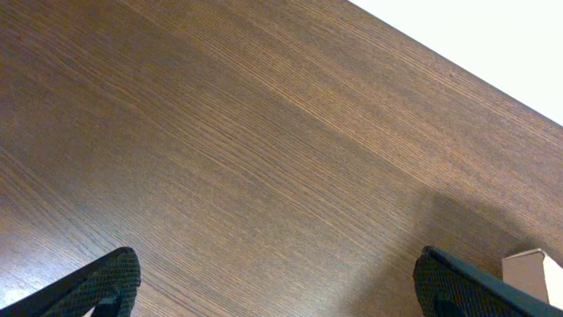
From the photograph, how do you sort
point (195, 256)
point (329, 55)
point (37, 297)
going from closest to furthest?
point (37, 297), point (195, 256), point (329, 55)

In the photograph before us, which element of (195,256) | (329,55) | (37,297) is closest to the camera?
(37,297)

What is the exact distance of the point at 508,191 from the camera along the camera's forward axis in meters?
0.349

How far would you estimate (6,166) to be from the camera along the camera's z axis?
0.335 metres

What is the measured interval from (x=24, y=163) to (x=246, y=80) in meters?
0.282

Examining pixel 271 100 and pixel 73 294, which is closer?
pixel 73 294

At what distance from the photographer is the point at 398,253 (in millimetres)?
341

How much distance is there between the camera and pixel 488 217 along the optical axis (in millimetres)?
346

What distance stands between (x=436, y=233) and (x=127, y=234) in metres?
0.369

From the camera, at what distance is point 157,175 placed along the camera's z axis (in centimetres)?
33.9

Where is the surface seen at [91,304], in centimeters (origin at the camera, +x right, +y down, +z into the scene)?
(-4.9, 3.7, 7.2)

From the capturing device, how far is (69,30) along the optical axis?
1.144 feet

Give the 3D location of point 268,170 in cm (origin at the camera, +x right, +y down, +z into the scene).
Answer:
(-1.7, 1.3, 34.3)

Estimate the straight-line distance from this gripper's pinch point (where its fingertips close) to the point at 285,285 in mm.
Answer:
265

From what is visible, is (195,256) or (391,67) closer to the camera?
(195,256)

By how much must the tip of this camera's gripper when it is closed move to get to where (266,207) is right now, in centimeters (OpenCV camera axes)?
(-1.8, 2.3, 24.5)

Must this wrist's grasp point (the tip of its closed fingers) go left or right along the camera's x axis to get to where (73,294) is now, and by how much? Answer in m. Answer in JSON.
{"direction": "left", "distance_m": 0.048}

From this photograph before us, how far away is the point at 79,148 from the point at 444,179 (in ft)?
1.455

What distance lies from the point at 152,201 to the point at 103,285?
0.282 meters

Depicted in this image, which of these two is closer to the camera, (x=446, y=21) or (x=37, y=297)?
(x=37, y=297)

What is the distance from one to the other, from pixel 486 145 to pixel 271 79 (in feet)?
0.920

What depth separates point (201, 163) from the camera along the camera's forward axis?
34.2 cm

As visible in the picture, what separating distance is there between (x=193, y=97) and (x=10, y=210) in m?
0.251

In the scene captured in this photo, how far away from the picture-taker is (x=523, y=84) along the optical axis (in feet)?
1.167

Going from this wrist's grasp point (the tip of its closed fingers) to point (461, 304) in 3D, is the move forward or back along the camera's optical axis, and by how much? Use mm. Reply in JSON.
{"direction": "back", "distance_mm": 23}

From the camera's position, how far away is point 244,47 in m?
0.353

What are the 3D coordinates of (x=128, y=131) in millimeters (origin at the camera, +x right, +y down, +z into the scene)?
(-185, -33, 342)
